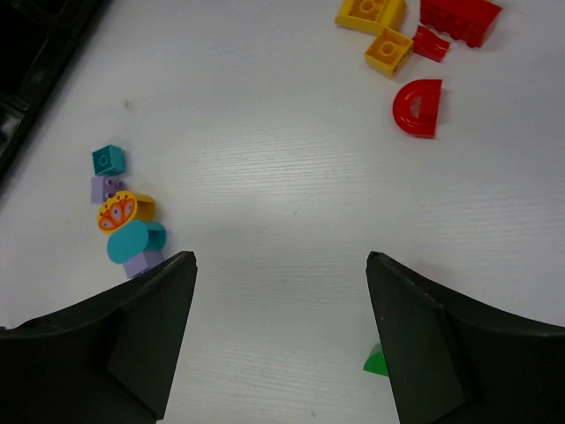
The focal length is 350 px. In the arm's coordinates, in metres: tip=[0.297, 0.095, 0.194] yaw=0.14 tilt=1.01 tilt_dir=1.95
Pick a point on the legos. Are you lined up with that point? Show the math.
Legos: at (389, 51)
Going straight down, the gripper lands at: (356, 253)
Gap right in the picture ≈ 0.040 m
Gap up in the picture ≈ 0.184 m
Picture right, in the arm's axes = (cos(yaw), sin(yaw)) = (cos(0.14), sin(0.14)) = (0.990, 0.140)
Picture up, in the arm's axes = (-sin(yaw), cos(yaw)) = (-0.140, 0.990)
Move = gap right × picture right + gap up × picture up = 0.040 × (0.990, 0.140) + 0.184 × (-0.140, 0.990) = (0.014, 0.188) m
New position = tip + move = (0.297, 0.095) + (0.014, 0.188) = (0.311, 0.283) m
Distance to move = √(0.014² + 0.188²) = 0.189 m
Lined up (within 0.02 m)? 0.189 ≥ 0.02, so no
